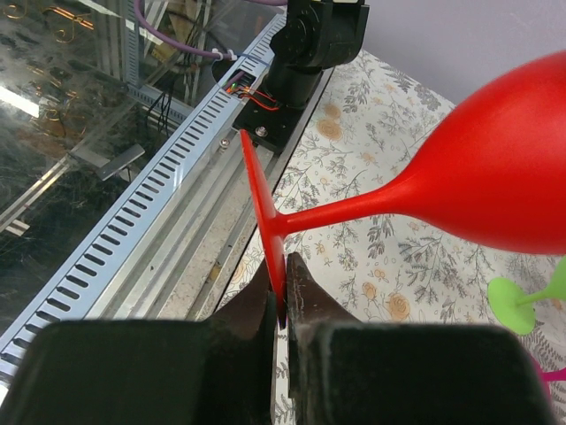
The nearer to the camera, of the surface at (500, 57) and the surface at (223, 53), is the surface at (223, 53).
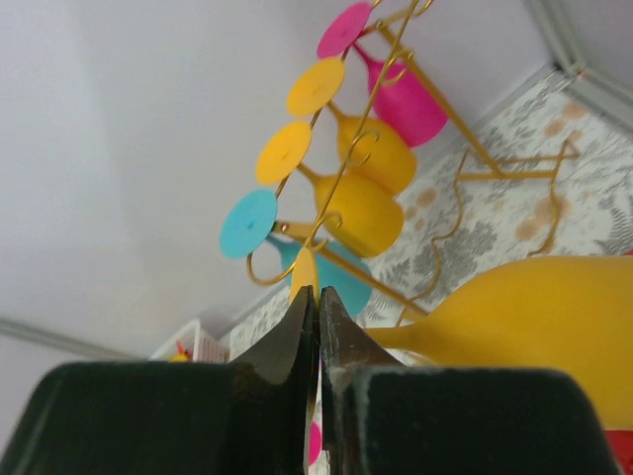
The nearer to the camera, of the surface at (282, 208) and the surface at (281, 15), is the surface at (281, 15).
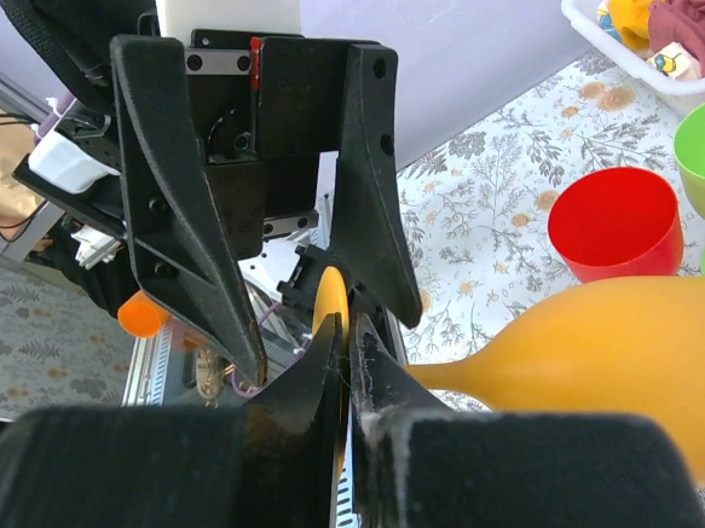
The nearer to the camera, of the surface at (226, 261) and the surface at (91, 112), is the surface at (226, 261).
